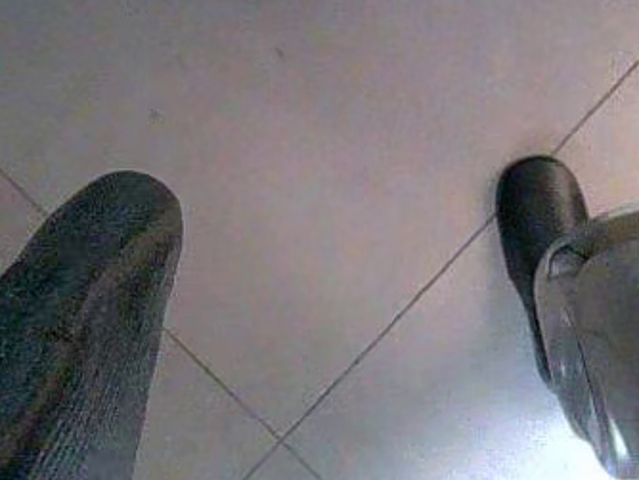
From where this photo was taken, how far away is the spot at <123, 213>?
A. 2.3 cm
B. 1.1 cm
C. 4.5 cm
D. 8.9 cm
D.
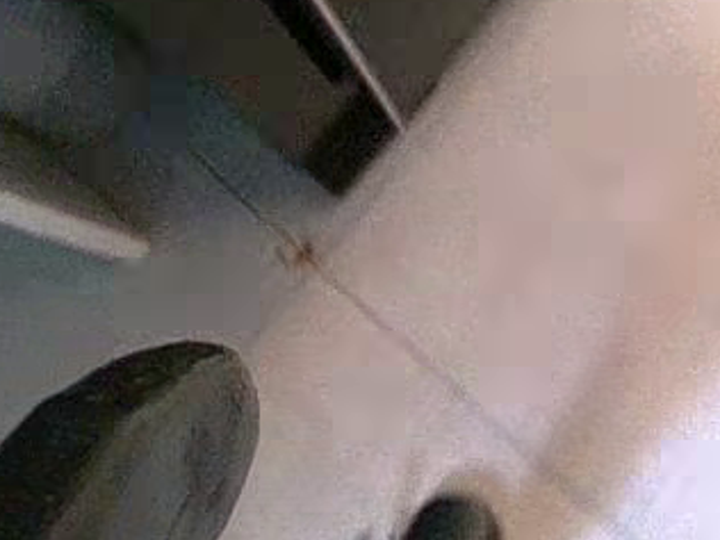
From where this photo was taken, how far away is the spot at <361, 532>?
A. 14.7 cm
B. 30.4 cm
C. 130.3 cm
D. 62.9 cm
D.
